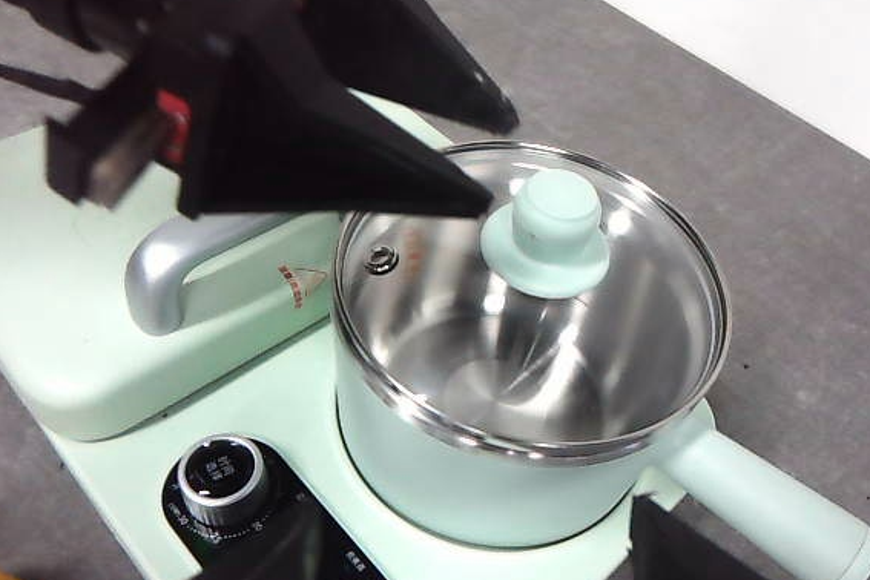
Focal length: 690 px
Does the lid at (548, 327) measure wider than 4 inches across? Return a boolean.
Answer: True
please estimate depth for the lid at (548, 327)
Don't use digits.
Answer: Twelve inches
